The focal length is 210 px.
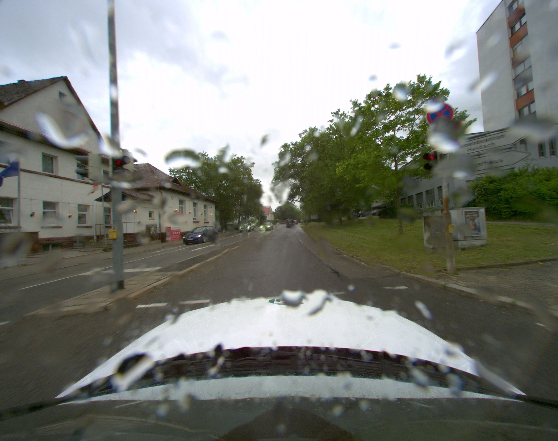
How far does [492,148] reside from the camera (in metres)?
4.61

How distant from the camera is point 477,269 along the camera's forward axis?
5384 mm

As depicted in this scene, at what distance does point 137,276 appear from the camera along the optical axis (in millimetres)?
5635

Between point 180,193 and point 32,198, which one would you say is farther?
point 180,193

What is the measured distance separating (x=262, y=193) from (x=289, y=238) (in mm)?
25600

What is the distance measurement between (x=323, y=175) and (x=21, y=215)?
23808 millimetres

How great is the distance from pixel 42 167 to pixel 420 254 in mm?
23890

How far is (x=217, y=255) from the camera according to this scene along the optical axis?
903cm

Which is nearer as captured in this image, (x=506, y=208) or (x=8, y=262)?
(x=8, y=262)

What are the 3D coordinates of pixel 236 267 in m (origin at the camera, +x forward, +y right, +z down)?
(6.77, -1.50, 1.54)

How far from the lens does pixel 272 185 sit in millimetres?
29608

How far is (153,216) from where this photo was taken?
1979cm

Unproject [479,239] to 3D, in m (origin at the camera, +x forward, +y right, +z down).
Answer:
(7.31, 6.88, 0.70)

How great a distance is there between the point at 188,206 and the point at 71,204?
9966 mm

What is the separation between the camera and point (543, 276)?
14.7 ft

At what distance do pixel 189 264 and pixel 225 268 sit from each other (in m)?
1.33

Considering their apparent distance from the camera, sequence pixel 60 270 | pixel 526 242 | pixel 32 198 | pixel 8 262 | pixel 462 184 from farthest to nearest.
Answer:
pixel 462 184 → pixel 32 198 → pixel 8 262 → pixel 60 270 → pixel 526 242

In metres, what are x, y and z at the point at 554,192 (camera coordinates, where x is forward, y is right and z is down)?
(12.62, 16.44, -1.58)

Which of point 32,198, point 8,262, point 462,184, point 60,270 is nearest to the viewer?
point 60,270

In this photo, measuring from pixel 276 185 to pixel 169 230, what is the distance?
14.6 meters

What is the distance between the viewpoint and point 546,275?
176 inches

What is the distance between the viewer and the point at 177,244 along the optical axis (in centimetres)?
1873
